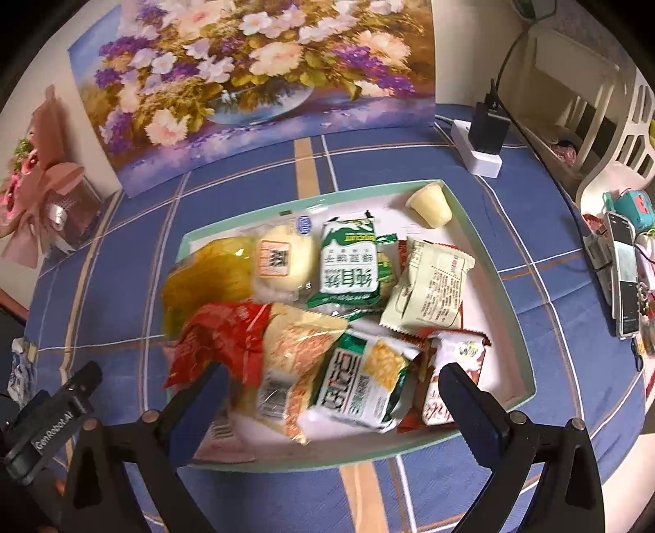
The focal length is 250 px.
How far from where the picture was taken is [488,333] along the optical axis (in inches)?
7.42

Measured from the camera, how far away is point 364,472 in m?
0.15

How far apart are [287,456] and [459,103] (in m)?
0.65

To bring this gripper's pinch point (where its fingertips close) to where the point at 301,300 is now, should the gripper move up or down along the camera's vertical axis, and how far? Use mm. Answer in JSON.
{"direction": "up", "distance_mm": 27}

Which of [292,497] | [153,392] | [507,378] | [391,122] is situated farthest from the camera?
[391,122]

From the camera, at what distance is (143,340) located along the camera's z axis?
0.22 m

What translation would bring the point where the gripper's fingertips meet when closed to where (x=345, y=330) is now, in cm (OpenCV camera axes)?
(0.9, -0.8, 4.3)

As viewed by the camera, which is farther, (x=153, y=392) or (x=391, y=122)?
(x=391, y=122)

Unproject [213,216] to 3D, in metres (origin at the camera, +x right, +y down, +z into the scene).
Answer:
(-0.151, -0.093, 0.290)

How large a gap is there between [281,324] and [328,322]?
0.03 meters

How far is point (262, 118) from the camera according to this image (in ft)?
1.02

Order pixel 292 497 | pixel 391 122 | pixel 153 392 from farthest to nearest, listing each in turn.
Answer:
pixel 391 122
pixel 153 392
pixel 292 497

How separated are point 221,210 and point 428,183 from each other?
248 mm

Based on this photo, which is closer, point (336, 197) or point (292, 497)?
point (292, 497)

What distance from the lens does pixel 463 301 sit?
0.20 m

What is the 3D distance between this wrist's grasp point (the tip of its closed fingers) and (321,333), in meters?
0.04

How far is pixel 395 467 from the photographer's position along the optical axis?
0.15m

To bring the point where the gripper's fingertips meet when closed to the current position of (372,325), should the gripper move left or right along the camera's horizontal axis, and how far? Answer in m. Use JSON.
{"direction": "right", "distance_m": 0.031}

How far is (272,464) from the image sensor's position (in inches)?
5.85

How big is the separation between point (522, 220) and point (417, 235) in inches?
6.10

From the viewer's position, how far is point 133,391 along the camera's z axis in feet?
0.64

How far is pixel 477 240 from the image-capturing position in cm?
20.2

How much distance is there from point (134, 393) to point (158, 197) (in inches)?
12.54

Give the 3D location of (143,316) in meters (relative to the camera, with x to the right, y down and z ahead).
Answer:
(-0.221, 0.033, 0.236)

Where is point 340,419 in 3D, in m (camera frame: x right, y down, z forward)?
(0.006, 0.090, 0.157)

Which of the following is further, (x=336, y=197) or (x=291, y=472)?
(x=336, y=197)

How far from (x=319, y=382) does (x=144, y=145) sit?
17.94 inches
